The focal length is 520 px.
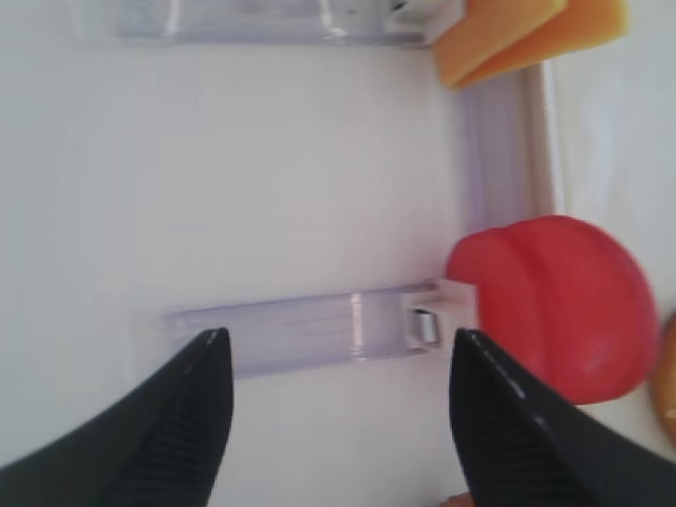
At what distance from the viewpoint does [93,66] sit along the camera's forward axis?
0.217 meters

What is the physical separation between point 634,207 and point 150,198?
250mm

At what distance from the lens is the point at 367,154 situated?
24.8 cm

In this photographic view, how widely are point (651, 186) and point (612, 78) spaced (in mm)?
63

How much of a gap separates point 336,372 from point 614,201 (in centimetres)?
17.5

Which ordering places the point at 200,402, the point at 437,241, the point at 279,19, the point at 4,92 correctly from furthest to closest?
1. the point at 437,241
2. the point at 279,19
3. the point at 4,92
4. the point at 200,402

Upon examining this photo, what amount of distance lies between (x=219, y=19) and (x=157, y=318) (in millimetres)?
134

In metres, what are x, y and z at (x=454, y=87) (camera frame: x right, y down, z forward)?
(0.054, -0.068, 0.245)

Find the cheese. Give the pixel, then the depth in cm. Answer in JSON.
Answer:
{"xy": [529, 26], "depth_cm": 18.0}

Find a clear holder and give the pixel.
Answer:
(296, 332)

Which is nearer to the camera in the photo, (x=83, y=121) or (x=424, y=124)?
(x=83, y=121)

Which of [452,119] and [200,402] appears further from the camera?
[452,119]

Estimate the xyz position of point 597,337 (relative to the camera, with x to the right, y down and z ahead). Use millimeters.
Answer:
(95, 39, 193)

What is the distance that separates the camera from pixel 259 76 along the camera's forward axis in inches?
9.25

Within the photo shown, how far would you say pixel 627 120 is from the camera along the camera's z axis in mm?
283

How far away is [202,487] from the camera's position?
0.321 ft

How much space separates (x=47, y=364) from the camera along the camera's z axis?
21.5 centimetres

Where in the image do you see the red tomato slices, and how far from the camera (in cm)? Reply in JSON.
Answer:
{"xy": [559, 306], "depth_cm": 20.1}

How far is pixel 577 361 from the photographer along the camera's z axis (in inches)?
7.81

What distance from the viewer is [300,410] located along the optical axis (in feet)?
0.794
